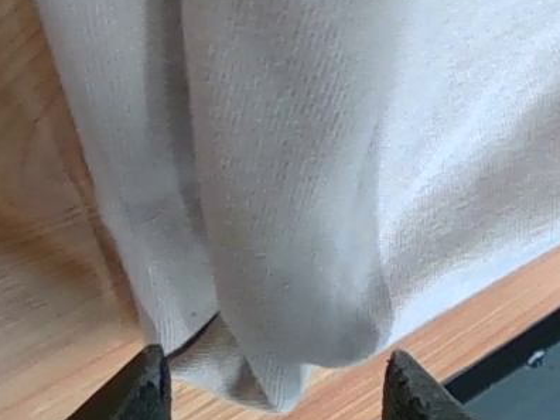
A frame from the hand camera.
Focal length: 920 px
Question: What's the camera depth reading for the spot at pixel (92,219)? Tell me briefly.
Answer: The depth of the spot at pixel (92,219) is 131 mm.

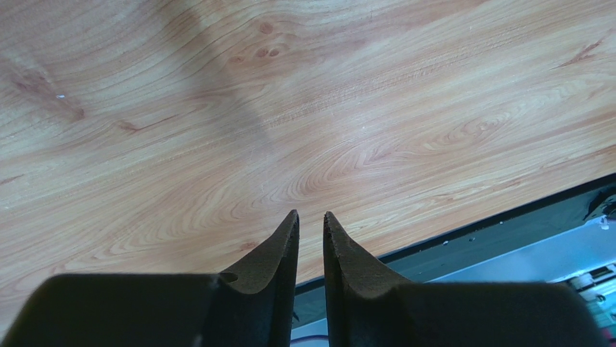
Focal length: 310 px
Question: What's the camera depth reading for the spot at pixel (544,41)? Tell me briefly.
Answer: The depth of the spot at pixel (544,41) is 174 mm.

